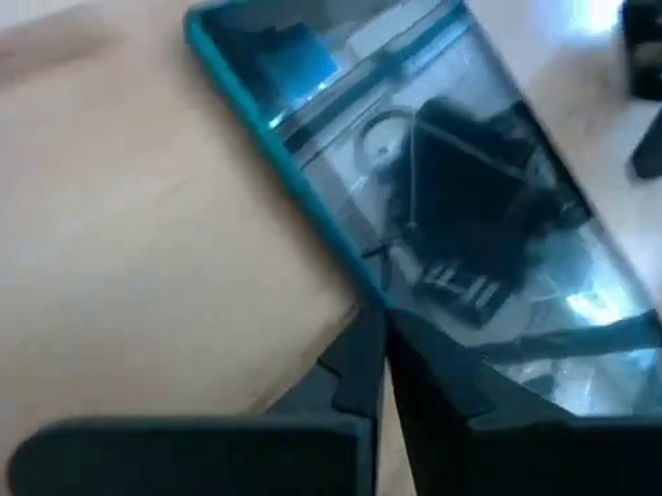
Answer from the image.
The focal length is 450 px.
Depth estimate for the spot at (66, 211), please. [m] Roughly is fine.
0.09
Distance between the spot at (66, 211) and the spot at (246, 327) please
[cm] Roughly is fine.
4
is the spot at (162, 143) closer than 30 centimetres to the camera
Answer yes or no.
Yes.
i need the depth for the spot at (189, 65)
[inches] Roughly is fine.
4
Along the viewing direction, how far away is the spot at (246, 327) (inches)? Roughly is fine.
4
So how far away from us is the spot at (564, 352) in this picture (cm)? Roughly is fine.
14
